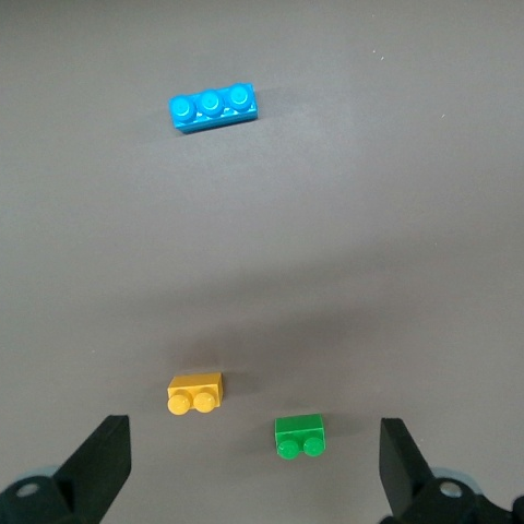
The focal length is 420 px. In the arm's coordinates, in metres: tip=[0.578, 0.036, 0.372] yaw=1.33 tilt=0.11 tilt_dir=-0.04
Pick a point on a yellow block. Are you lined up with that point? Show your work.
Yellow block: pixel (199, 392)
Where the gripper would land: (269, 258)
Offset right in the picture ≈ -0.090 m
Offset up in the picture ≈ -0.157 m
Picture right, in the arm's axes = (cos(yaw), sin(yaw)) = (cos(1.33), sin(1.33)) = (0.238, 0.971)
Picture up, in the arm's axes = (-sin(yaw), cos(yaw)) = (-0.971, 0.238)
Move = offset right * picture right + offset up * picture up = -0.090 * (0.238, 0.971) + (-0.157) * (-0.971, 0.238) = (0.131, -0.125) m
Target = tip + move = (0.578, 0.036) + (0.131, -0.125) = (0.709, -0.089) m
Distance to move = sqrt(0.131^2 + (-0.125)^2) = 0.181 m
Lined up (within 0.02 m)? 0.181 >= 0.02, so no
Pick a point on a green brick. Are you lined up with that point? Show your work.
Green brick: pixel (298, 433)
Where the gripper would land: (269, 258)
Offset right in the picture ≈ 0.032 m
Offset up in the picture ≈ -0.222 m
Picture right, in the arm's axes = (cos(yaw), sin(yaw)) = (cos(1.33), sin(1.33)) = (0.238, 0.971)
Picture up, in the arm's axes = (-sin(yaw), cos(yaw)) = (-0.971, 0.238)
Move = offset right * picture right + offset up * picture up = 0.032 * (0.238, 0.971) + (-0.222) * (-0.971, 0.238) = (0.223, -0.022) m
Target = tip + move = (0.578, 0.036) + (0.223, -0.022) = (0.801, 0.014) m
Distance to move = sqrt(0.223^2 + (-0.022)^2) = 0.224 m
Lined up (within 0.02 m)? 0.224 >= 0.02, so no
